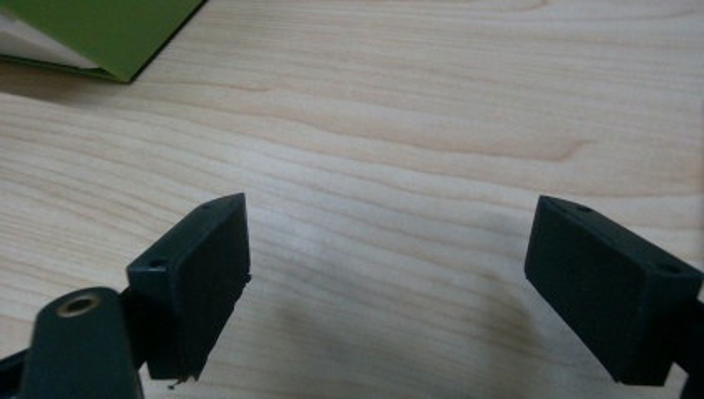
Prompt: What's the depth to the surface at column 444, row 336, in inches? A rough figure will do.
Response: Close to 4 inches.

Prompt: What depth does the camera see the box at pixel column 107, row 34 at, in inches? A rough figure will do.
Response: Maybe 6 inches.

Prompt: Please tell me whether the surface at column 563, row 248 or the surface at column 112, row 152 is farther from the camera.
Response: The surface at column 112, row 152, by depth.

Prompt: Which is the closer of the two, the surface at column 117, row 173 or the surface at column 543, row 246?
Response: Looks like the surface at column 543, row 246.

